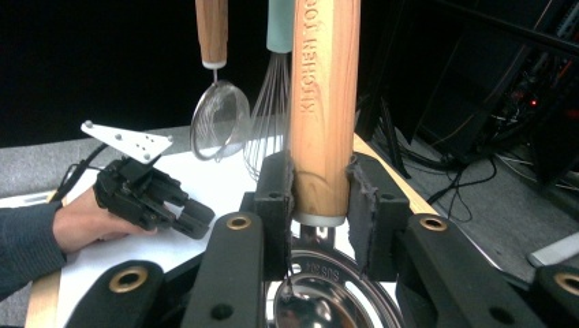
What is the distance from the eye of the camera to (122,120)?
1.25 m

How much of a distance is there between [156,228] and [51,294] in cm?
14.6

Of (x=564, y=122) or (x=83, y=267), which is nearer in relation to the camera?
(x=83, y=267)

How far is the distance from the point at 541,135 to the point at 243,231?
7.079ft

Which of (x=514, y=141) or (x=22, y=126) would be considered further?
(x=514, y=141)

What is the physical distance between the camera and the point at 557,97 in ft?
5.20

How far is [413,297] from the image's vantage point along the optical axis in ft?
0.22

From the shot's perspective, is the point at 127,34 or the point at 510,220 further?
the point at 510,220

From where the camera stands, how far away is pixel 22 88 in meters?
1.02

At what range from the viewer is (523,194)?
153.6 centimetres

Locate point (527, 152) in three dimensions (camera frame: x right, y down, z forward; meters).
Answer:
(1.486, -0.068, 1.833)

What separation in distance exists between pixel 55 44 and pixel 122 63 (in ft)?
0.66

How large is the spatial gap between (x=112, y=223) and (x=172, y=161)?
196 millimetres

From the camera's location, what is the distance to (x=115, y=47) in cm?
106.4

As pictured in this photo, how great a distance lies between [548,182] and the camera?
1380mm

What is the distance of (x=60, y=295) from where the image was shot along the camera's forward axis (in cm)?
33.7

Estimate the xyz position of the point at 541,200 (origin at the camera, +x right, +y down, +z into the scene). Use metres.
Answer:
(1.302, 0.190, 1.519)

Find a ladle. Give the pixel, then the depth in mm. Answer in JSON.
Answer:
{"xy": [325, 108], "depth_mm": 94}
